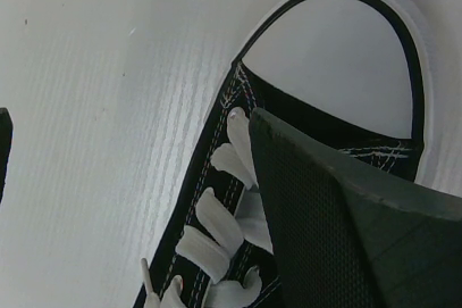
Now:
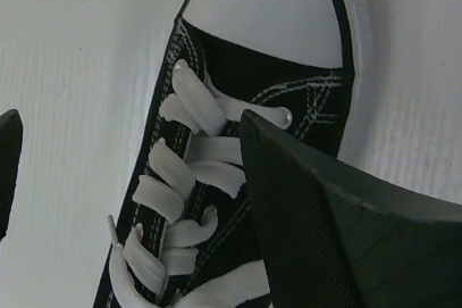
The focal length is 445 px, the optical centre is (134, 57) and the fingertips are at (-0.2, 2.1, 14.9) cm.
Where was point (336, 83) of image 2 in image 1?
[402, 155]
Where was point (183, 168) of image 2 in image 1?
[232, 225]
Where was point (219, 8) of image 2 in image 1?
[284, 60]
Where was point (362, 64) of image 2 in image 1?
[432, 137]
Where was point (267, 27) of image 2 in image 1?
[334, 87]
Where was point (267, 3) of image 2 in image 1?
[337, 62]
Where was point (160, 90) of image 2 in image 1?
[210, 134]
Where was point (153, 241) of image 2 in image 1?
[194, 299]
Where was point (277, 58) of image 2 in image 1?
[343, 121]
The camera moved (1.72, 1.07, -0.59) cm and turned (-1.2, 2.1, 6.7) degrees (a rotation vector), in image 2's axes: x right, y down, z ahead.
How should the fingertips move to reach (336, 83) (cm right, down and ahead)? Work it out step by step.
In image 1: (402, 155)
Lens distortion: small
Corrected for the turn = (402, 155) rotated by (1.2, -2.1, -6.7) degrees = (388, 113)
Shift in x = 388 - 336 = 52 px
Pixels from centre = 388 - 134 = 254 px
Depth = (focal length × move right - pixels from centre × move ahead) / shift = (445 × 1.72 - 254 × (-0.59)) / 52 = (765.4 - (-149.86)) / 52 = 915.26 / 52 = 17.6 cm
Right of the camera = (x - centre x) × depth / focal length = (336 - 134) × 17.6 / 445 = 8.0 cm
Down from the camera = (y - centre y) × depth / focal length = (83 - 57) × 17.6 / 445 = 1.0 cm
From the fingertips = (right, down, depth) - fingertips = (8.0, 1.0, 17.6) - (-0.2, 2.1, 14.9) = (8.2, -1.1, 2.7) cm
Between the fingers? no
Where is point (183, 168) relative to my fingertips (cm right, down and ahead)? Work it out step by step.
In image 1: (232, 225)
Lens distortion: small
Corrected for the turn = (232, 225) rotated by (1.2, -2.1, -6.7) degrees = (232, 202)
Shift in x = 232 - 183 = 49 px
Pixels from centre = 232 - 134 = 98 px
Depth = (focal length × move right - pixels from centre × move ahead) / shift = (445 × 1.72 - 98 × (-0.59)) / 49 = (765.4 - (-57.82)) / 49 = 823.22 / 49 = 16.8 cm
Right of the camera = (x - centre x) × depth / focal length = (183 - 134) × 16.8 / 445 = 1.8 cm
Down from the camera = (y - centre y) × depth / focal length = (168 - 57) × 16.8 / 445 = 4.2 cm
From the fingertips = (right, down, depth) - fingertips = (1.8, 4.2, 16.8) - (-0.2, 2.1, 14.9) = (2.0, 2.1, 1.9) cm
Between the fingers? no
